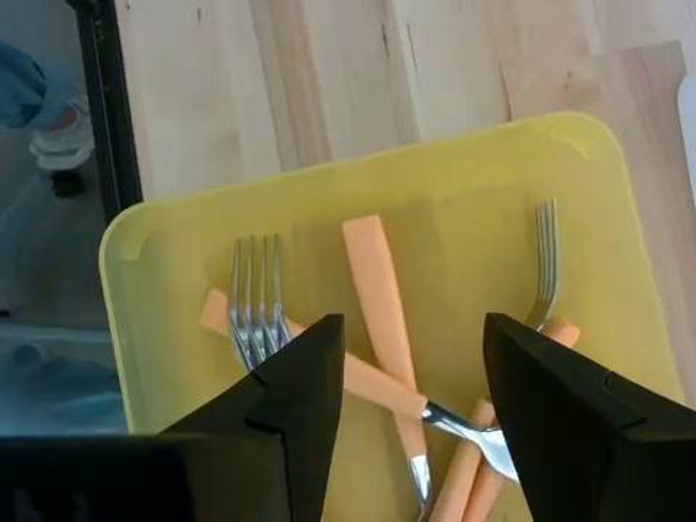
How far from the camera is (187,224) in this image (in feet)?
0.766

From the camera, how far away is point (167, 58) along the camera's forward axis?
243 mm

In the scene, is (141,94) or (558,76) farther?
(141,94)

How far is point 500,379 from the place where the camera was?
3.75 inches

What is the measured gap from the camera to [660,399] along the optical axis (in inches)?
2.57

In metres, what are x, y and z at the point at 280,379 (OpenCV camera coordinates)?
(-0.010, 0.018, 0.073)

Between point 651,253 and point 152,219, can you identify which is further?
point 651,253

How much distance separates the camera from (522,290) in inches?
8.36

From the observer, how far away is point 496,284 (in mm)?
214

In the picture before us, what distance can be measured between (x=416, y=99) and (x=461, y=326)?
111 millimetres

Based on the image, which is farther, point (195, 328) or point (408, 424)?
point (195, 328)

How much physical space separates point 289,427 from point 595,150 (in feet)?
0.517

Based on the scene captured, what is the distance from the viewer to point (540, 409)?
0.078 metres

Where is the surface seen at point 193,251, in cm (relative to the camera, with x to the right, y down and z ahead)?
(-7.3, -0.5, 23.2)

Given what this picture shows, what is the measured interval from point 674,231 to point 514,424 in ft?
0.578

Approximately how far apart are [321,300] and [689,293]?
171 millimetres

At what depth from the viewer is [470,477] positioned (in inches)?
7.68

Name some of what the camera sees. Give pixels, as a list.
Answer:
- yellow tray [152,247]
